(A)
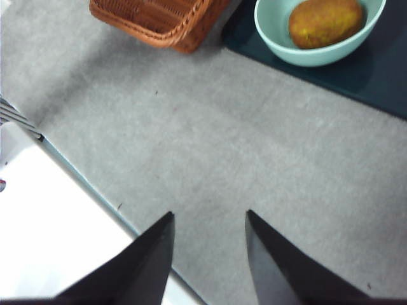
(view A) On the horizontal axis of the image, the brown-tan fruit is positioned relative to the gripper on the right.
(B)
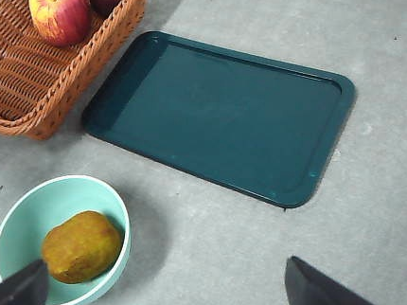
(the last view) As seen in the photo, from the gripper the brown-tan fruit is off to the left.
